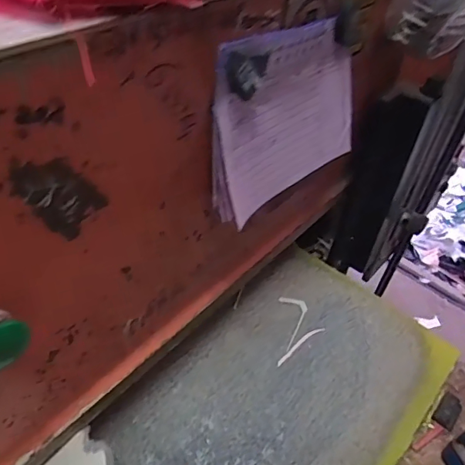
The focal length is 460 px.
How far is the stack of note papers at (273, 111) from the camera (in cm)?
44.4
